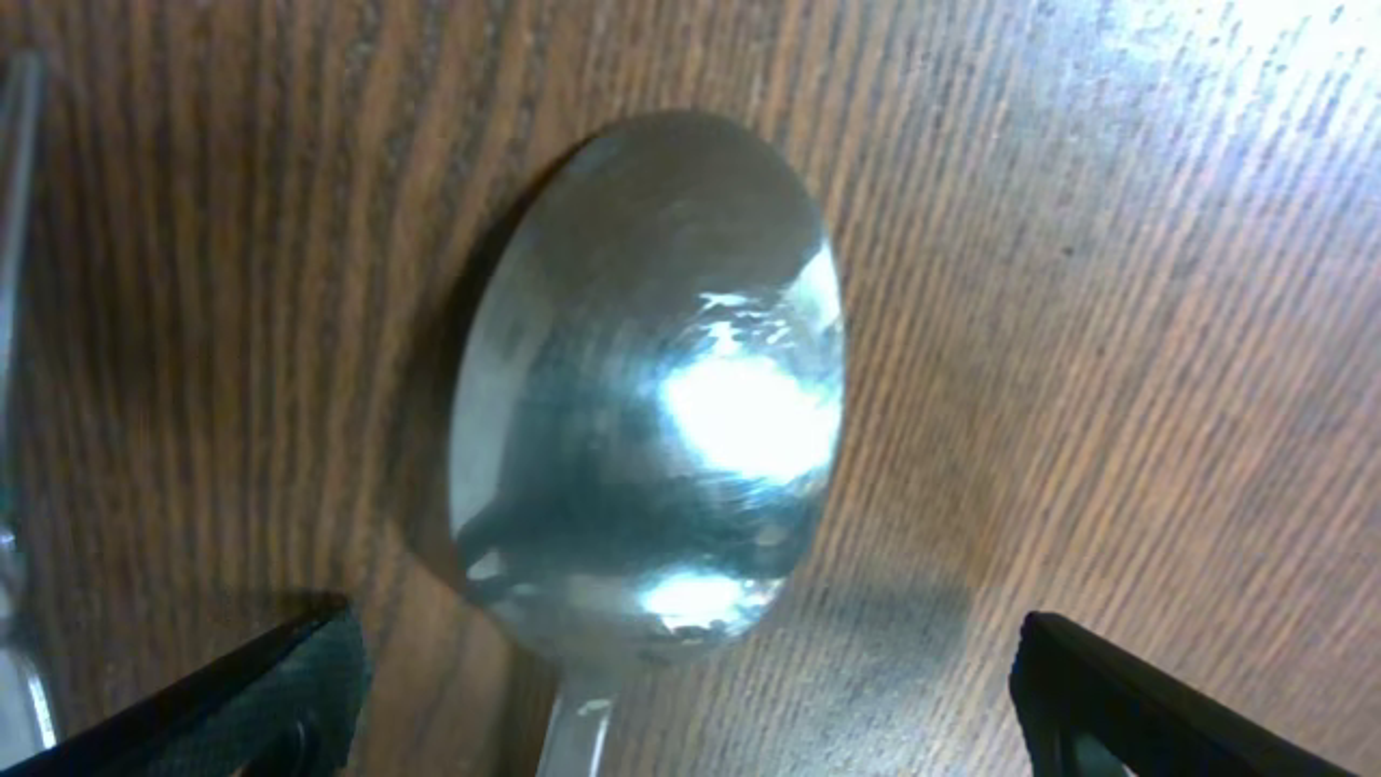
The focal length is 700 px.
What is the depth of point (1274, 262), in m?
0.09
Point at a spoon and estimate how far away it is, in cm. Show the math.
Position in the image: (650, 391)
Endpoints: (646, 117), (646, 665)
Span in pixels = 665 - 117 = 548 px
Actual span ≈ 6.4 cm
Depth = focal length * actual span / span in pixels = 700 * 6.4 / 548 = 8.2 cm
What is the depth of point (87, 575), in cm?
9.4
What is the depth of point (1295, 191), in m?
0.08
